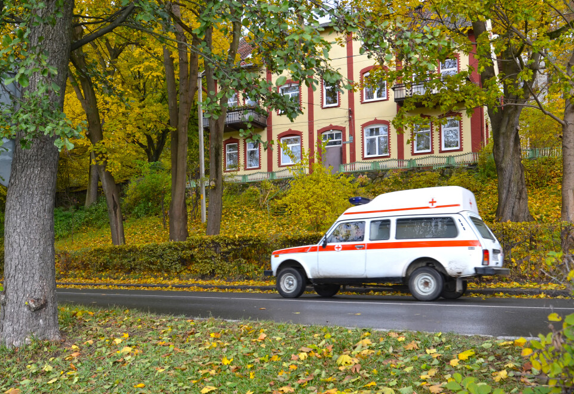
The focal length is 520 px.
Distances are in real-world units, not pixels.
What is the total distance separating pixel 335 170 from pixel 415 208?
763 inches

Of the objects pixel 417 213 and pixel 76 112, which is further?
pixel 76 112

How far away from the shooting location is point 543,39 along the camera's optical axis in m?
13.6

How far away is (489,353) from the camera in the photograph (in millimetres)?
5040

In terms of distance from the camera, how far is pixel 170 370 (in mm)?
5248

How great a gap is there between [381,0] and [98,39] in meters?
12.1

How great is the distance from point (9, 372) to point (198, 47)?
4718mm

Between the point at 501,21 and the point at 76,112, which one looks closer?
the point at 501,21

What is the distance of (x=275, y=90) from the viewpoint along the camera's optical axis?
725cm

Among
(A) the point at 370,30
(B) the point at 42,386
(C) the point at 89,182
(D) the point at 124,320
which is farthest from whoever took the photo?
(C) the point at 89,182

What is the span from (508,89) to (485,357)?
13369 millimetres

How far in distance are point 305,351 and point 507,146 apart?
1458cm

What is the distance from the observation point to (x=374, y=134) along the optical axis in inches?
1255

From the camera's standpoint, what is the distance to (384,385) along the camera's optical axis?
176 inches

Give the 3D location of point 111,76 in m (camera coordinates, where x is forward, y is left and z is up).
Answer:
(11.38, 3.83, 2.62)

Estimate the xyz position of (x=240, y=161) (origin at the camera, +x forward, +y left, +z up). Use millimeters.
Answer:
(35568, 3203, 2389)

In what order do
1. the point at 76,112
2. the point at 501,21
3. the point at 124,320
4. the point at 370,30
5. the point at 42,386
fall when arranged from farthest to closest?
1. the point at 76,112
2. the point at 501,21
3. the point at 124,320
4. the point at 370,30
5. the point at 42,386

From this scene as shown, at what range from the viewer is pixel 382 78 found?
16650 millimetres

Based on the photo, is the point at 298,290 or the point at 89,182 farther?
the point at 89,182

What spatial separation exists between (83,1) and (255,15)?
13.7 m

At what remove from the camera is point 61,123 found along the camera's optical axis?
5.90 meters

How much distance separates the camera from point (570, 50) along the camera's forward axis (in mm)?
24237

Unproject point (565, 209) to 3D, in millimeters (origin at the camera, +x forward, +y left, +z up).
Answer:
(16726, -8793, -407)
